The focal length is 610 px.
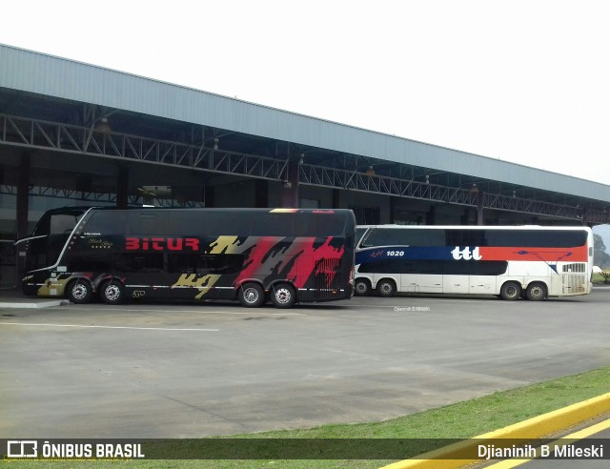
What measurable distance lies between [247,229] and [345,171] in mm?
10705

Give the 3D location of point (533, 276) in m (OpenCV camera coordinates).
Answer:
(10.05, 1.87, 26.89)

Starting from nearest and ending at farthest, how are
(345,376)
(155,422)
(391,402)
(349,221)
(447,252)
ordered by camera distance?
1. (155,422)
2. (391,402)
3. (345,376)
4. (349,221)
5. (447,252)

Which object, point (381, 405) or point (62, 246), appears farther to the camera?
point (62, 246)

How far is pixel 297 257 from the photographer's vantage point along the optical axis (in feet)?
68.7

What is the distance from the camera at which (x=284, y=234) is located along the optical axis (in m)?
21.1

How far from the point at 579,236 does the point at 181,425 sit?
2445 cm

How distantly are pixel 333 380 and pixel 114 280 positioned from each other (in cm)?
1472

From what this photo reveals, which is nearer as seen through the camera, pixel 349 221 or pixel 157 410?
pixel 157 410

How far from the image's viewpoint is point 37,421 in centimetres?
626

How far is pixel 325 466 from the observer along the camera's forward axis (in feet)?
15.4

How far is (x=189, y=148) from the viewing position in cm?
2580

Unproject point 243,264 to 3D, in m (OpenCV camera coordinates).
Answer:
(-2.14, 1.04, 21.25)

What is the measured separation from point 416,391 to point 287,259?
43.0 feet

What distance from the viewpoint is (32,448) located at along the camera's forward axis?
17.3ft

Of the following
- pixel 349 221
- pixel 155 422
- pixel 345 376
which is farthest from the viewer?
pixel 349 221

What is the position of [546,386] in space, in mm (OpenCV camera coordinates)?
(3182, 2002, 8047)

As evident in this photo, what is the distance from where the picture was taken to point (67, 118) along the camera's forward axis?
24.4 meters

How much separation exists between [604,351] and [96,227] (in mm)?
16671

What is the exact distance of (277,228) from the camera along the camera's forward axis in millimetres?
21219

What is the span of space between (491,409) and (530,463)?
161cm

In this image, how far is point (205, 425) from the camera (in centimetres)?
620

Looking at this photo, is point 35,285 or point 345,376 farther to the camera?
point 35,285
